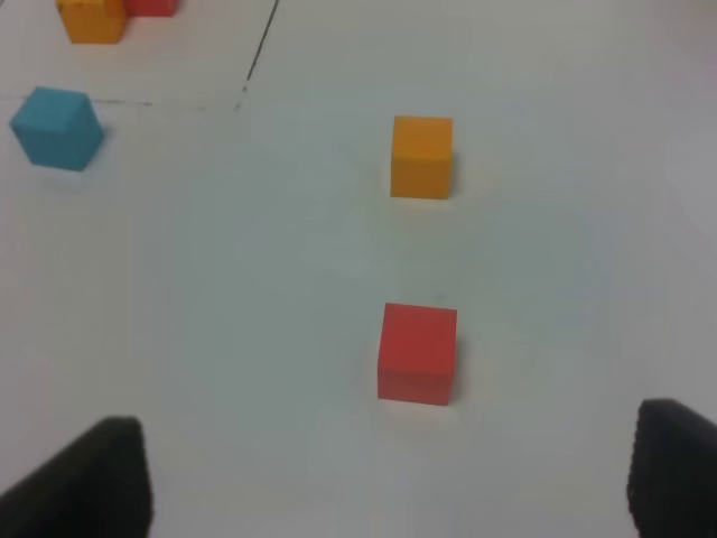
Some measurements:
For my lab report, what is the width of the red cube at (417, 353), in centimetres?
Probably around 3.7 centimetres.

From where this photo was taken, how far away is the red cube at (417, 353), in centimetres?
33.2 centimetres.

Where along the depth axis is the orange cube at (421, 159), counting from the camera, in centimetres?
Looks like 41.0 centimetres.

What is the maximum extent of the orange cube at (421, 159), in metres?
around 0.050 metres

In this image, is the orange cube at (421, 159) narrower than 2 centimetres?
No

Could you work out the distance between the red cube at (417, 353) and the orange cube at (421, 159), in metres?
Looks like 0.134 metres.

